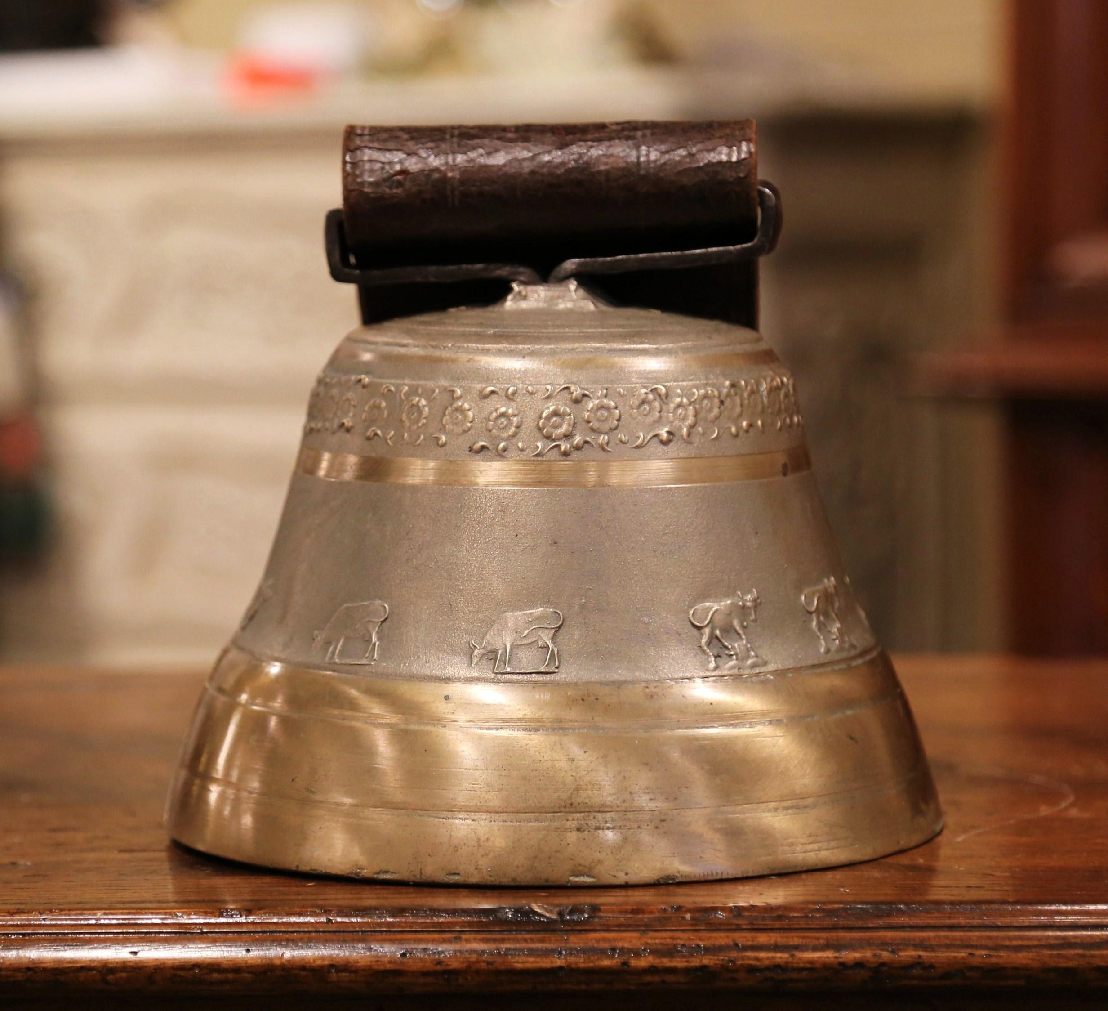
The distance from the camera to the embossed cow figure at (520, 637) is 73.6 centimetres.
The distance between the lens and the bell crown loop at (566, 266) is 78.4 centimetres.
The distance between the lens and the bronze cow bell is 74.2 centimetres.
